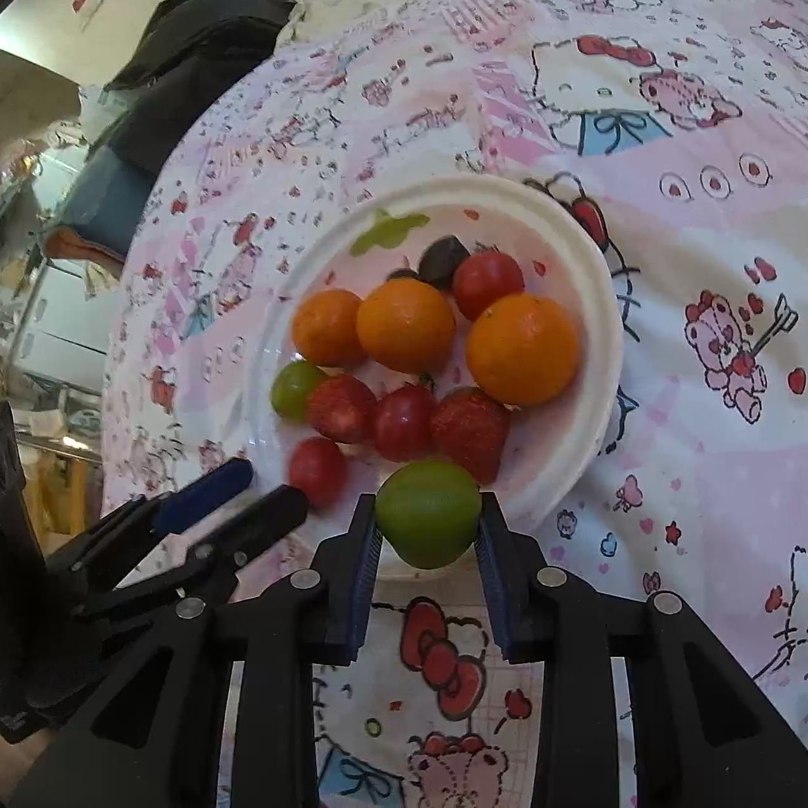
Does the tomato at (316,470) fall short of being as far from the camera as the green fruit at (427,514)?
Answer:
no
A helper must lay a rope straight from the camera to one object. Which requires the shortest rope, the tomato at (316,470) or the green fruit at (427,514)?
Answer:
the green fruit
